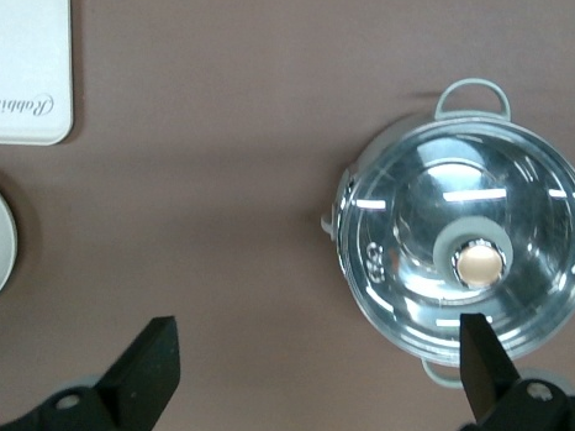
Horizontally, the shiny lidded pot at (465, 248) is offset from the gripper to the right.
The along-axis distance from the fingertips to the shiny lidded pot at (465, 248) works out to 23.2 centimeters.
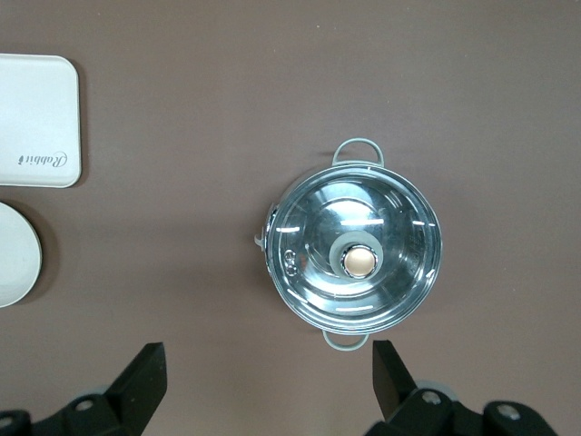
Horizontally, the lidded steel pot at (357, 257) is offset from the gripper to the right.
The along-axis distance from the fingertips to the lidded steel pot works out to 27.0 centimeters.
